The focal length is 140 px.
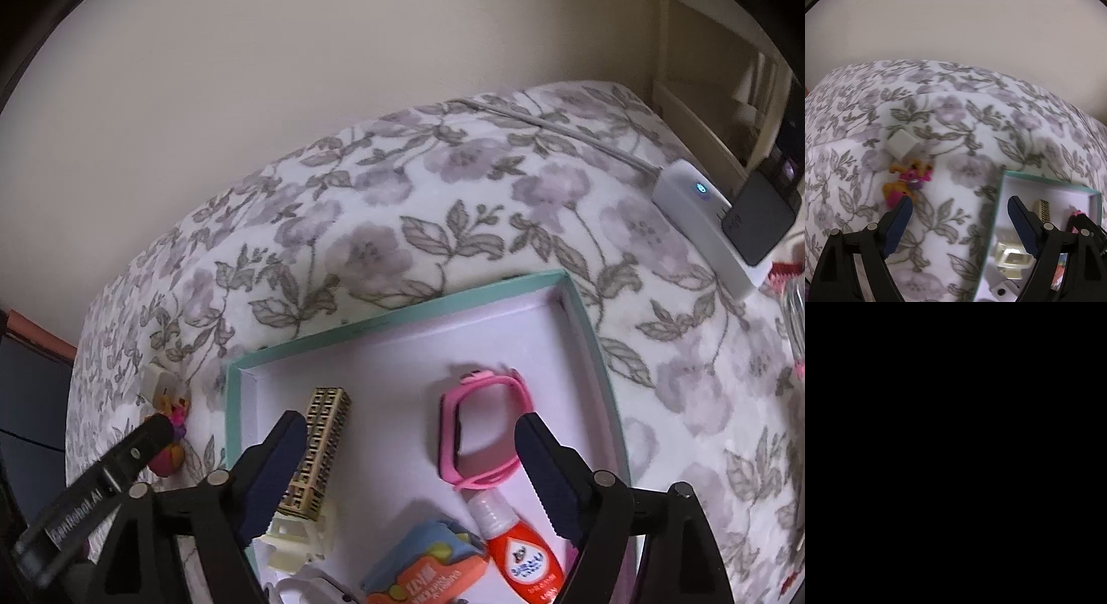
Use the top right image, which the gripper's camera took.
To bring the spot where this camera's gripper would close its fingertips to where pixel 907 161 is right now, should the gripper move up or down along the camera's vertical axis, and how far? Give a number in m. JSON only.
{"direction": "up", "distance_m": 0.028}

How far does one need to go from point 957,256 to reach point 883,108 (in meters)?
0.302

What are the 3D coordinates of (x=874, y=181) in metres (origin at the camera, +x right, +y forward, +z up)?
(-0.130, 0.196, -0.047)

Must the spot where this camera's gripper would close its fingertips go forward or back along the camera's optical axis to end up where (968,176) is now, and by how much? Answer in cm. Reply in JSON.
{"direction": "forward", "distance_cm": 7.8}

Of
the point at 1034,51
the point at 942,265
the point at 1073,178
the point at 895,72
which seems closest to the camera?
the point at 942,265

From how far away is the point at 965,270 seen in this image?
0.142m

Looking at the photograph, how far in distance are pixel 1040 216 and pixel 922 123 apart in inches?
9.28

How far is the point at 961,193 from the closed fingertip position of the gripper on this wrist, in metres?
0.068

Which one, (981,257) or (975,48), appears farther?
(975,48)

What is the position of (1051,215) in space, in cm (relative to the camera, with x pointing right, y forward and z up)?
(15.3, 17.3, -10.0)

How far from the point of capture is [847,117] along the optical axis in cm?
25.8

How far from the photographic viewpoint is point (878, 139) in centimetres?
23.1

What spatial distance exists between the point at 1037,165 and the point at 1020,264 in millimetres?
162

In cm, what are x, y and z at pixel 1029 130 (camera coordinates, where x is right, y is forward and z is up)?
(14.2, 24.8, 4.2)

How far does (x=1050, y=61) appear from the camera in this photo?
0.840ft

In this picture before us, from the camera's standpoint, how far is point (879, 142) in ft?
0.748

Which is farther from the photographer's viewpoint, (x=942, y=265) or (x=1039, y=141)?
(x=1039, y=141)

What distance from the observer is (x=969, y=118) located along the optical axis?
252mm

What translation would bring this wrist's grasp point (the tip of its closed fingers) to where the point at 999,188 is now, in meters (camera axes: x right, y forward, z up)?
(0.054, 0.046, -0.006)

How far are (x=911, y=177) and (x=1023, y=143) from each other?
0.192 metres

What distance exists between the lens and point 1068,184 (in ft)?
0.565

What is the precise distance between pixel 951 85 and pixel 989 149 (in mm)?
174

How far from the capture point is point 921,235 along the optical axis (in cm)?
16.4

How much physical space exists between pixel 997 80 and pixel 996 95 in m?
0.069

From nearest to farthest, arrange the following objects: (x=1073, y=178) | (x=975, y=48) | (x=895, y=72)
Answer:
(x=1073, y=178), (x=975, y=48), (x=895, y=72)

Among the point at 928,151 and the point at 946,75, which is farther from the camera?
the point at 946,75

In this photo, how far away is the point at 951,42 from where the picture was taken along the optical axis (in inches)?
12.14
